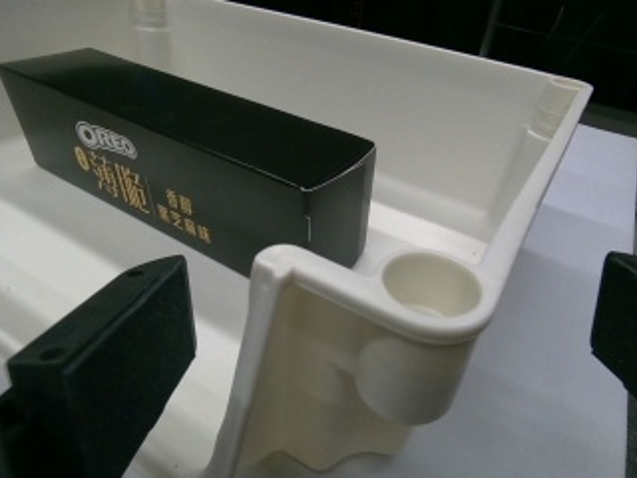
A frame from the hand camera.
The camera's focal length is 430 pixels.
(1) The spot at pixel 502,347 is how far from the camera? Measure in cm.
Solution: 16.8 centimetres
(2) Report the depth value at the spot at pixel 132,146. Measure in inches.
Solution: 7.3 inches
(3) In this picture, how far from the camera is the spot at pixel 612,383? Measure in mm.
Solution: 154 millimetres
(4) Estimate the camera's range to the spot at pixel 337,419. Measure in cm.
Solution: 10.0 centimetres
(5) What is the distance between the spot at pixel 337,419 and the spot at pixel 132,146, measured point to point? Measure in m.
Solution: 0.141 metres
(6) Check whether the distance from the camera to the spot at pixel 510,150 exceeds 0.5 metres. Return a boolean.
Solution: False
